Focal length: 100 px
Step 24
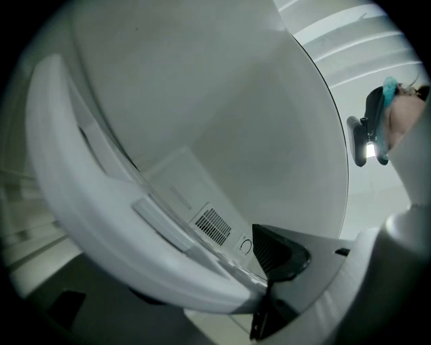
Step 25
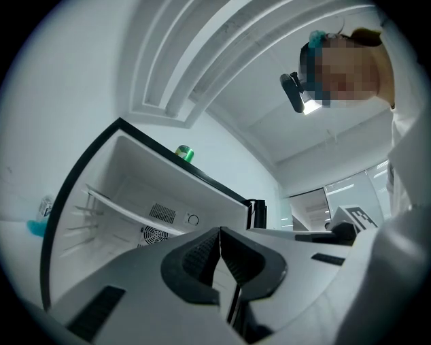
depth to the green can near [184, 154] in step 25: 31.9cm
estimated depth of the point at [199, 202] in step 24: 20.7cm
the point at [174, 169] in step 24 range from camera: 19.1cm
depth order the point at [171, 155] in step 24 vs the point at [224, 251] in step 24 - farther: the point at [224, 251] in step 24
